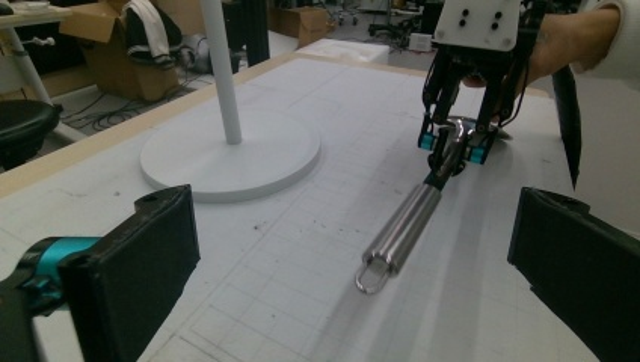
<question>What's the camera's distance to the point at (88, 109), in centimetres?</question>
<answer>About 205.6 centimetres.</answer>
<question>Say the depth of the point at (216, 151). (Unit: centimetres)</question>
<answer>About 37.4 centimetres.</answer>
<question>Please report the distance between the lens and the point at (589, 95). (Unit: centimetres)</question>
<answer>About 238.5 centimetres.</answer>
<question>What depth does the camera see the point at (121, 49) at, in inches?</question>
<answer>About 75.7 inches.</answer>
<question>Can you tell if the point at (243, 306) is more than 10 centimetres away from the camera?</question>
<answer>Yes.</answer>
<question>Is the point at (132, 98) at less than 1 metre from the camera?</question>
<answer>No.</answer>
